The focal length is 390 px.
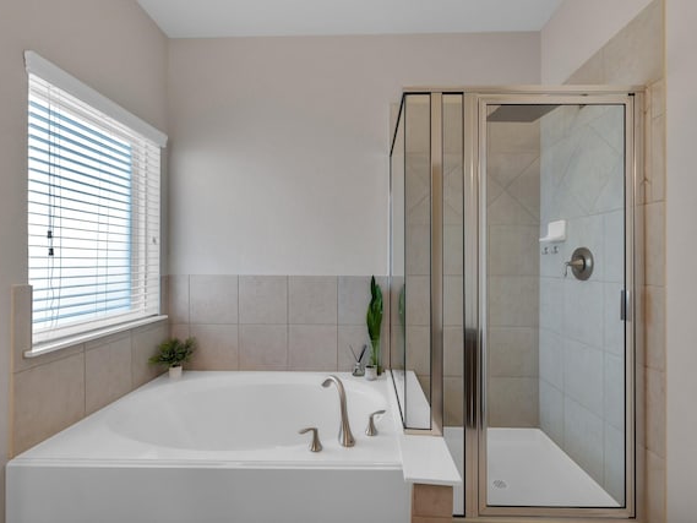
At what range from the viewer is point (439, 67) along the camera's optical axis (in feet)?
7.47

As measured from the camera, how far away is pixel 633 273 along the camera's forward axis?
1429mm

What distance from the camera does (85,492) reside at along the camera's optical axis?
1294 millimetres

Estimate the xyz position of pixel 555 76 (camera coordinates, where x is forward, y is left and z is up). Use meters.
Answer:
(2.09, -1.11, 0.99)

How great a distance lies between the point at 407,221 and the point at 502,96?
0.61 m

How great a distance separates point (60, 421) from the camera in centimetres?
153

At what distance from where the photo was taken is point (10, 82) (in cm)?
131

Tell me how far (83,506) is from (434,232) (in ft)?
4.89

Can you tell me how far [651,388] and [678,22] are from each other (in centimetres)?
123

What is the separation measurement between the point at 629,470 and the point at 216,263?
7.11 ft

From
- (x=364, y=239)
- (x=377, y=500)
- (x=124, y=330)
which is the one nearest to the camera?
(x=377, y=500)

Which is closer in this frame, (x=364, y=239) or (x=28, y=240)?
(x=28, y=240)

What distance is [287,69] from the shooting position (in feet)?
7.60

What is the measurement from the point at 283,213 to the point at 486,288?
1.30 metres

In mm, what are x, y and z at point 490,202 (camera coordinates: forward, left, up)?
(1462, -533, 221)

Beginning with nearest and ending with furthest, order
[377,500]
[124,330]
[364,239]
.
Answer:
[377,500], [124,330], [364,239]

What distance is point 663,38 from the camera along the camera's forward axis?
51.8 inches

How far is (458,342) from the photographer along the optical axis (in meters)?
1.46

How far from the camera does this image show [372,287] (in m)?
2.24

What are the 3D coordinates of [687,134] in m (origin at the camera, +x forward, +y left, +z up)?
(1.23, -1.08, 0.41)

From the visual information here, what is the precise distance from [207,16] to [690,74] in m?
2.18

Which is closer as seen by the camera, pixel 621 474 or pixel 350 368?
pixel 621 474

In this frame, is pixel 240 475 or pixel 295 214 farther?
pixel 295 214
